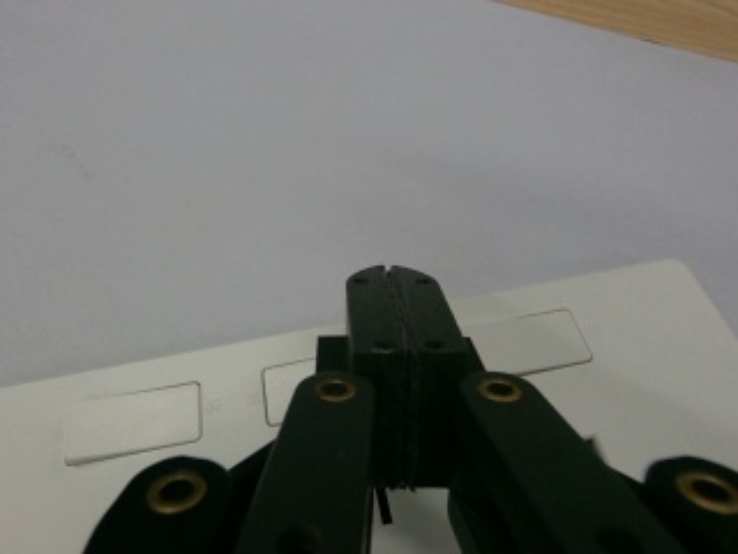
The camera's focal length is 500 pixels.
In this image, the depth of point <144, 319> is roughly 150 mm.
The range from the camera to point <111, 338> is 146 mm.
The camera sees point <450, 130> at a depth of 193 mm.
From where the picture was taken, point <86, 296> is about 155 mm away.
